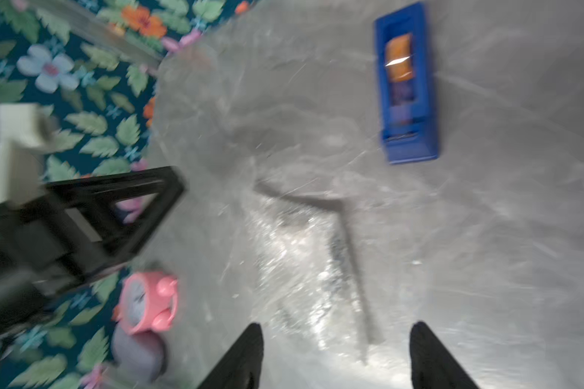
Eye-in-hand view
sideways offset the blue tape dispenser at (410, 139) vs gripper
a: 9.3cm to the left b: 9.3cm to the right
b
Tell me the along-axis distance from the gripper's tips to the blue tape dispenser at (410, 139).
a: 19.7cm b: 9.7cm
a
How far vertically does the blue tape dispenser at (410, 139) sit from the gripper's forward line, in the gripper's own frame?
a: 2.1cm down b: 2.1cm up
b
